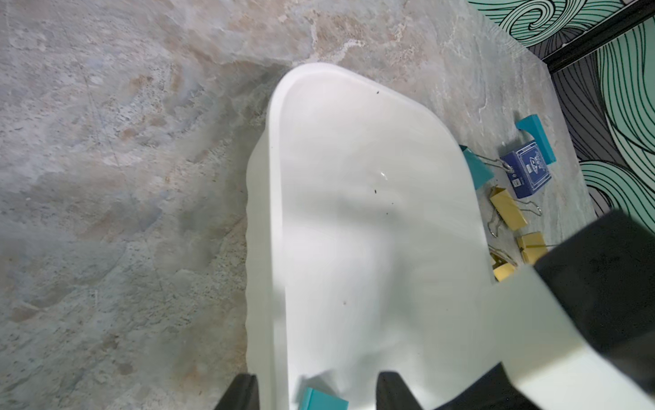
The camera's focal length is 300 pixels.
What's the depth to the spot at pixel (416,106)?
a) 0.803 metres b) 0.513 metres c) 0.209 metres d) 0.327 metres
c) 0.209 metres
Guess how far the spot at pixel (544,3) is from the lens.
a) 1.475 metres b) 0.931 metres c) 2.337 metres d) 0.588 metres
d) 0.588 metres
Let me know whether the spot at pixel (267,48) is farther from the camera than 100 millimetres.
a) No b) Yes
b) Yes
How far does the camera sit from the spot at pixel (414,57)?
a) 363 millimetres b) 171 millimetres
a) 363 millimetres
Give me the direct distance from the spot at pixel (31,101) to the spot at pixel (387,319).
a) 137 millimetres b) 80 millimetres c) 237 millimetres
c) 237 millimetres
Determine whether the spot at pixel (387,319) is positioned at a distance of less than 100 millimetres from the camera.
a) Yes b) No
b) No
